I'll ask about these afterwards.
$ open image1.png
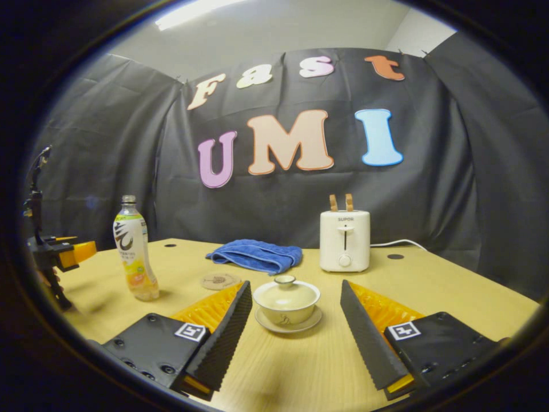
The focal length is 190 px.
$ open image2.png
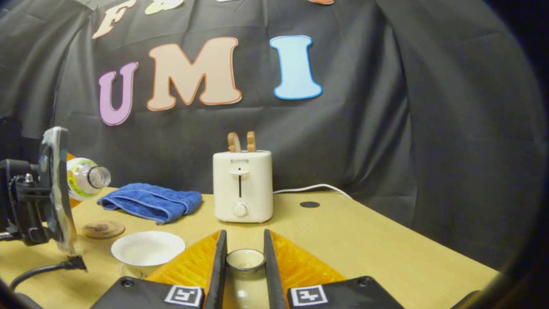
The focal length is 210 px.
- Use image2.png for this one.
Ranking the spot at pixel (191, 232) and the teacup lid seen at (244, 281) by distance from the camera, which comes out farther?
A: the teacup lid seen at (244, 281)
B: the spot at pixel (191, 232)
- B
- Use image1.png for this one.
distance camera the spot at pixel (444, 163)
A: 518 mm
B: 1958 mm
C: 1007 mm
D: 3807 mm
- A
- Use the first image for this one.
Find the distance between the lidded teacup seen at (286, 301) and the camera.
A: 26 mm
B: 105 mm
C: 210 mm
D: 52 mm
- C
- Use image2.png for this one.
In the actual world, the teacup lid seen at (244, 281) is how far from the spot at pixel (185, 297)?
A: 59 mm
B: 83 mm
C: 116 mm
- A
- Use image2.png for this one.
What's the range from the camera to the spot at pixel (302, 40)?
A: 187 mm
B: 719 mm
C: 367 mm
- B
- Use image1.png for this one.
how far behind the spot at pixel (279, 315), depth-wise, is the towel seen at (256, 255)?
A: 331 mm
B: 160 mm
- A
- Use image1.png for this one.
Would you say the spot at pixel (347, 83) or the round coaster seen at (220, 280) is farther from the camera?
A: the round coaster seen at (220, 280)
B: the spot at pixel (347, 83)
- B
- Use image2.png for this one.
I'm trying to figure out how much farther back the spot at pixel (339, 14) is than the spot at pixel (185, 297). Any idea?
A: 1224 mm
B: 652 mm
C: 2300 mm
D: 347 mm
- B
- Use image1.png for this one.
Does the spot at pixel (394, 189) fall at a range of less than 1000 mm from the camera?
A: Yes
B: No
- A
